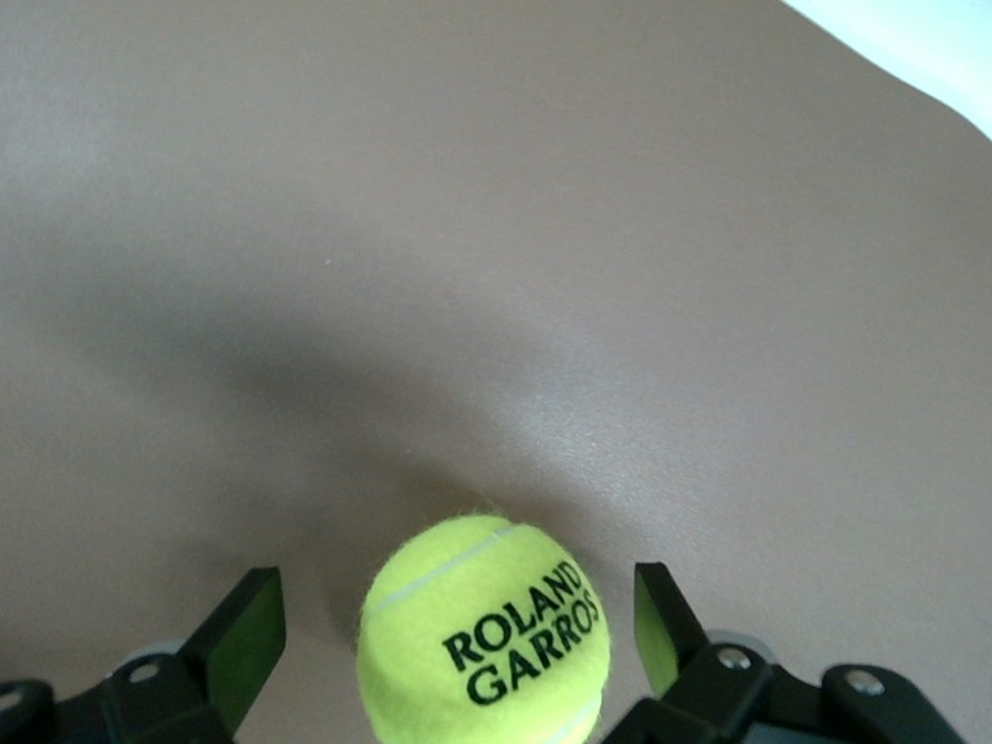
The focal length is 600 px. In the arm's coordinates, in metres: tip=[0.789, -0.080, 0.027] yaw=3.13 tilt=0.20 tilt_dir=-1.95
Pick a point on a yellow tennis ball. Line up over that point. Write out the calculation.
Yellow tennis ball: pixel (484, 636)
Where the gripper would land: (459, 592)
Error right in the image ≈ 0.005 m
Error up in the image ≈ -0.002 m
Image right, in the arm's axes = (cos(yaw), sin(yaw)) = (cos(3.13), sin(3.13)) = (-1.000, 0.012)
Image up, in the arm's axes = (-sin(yaw), cos(yaw)) = (-0.012, -1.000)
Move = error right × image right + error up × image up = 0.005 × (-1.000, 0.012) + (-0.002) × (-0.012, -1.000) = (-0.005, 0.002) m
Goal = tip + move = (0.789, -0.080) + (-0.005, 0.002) = (0.784, -0.078) m
Distance to move = √((-0.005)² + 0.002²) = 0.005 m
Lined up before the move (within 0.02 m)? 0.005 < 0.02, so yes
